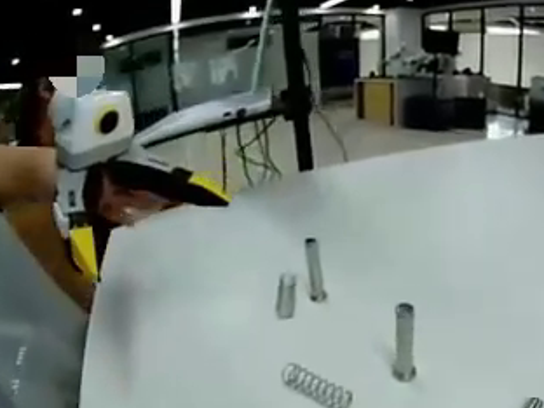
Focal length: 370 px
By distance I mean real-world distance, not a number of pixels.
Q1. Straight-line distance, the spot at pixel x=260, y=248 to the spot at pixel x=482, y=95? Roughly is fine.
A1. 5.4 meters

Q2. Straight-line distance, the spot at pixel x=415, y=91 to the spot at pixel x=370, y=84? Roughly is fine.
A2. 0.7 meters

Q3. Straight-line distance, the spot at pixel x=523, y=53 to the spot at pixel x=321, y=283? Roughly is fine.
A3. 6.2 meters

